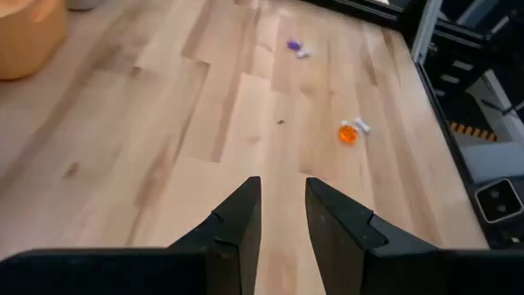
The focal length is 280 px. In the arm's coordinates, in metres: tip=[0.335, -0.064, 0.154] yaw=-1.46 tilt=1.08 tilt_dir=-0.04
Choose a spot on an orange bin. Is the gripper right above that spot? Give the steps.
Orange bin: pixel (38, 31)
Spot straight below the gripper: (217, 289)
Offset right in the image: about -0.209 m
Offset up in the image: about 0.208 m
Image right, in the arm's axes = (cos(yaw), sin(yaw)) = (cos(-1.46), sin(-1.46)) = (0.111, -0.994)
Image up, in the arm's axes = (-sin(yaw), cos(yaw)) = (0.994, 0.111)
Move = offset right * image right + offset up * image up = -0.209 * (0.111, -0.994) + 0.208 * (0.994, 0.111) = (0.184, 0.231) m
New position = tip + move = (0.335, -0.064) + (0.184, 0.231) = (0.519, 0.167) m
Length of the move = sqrt(0.184^2 + 0.231^2) = 0.295 m
Lined up (within 0.02 m)? 0.295 >= 0.02, so no
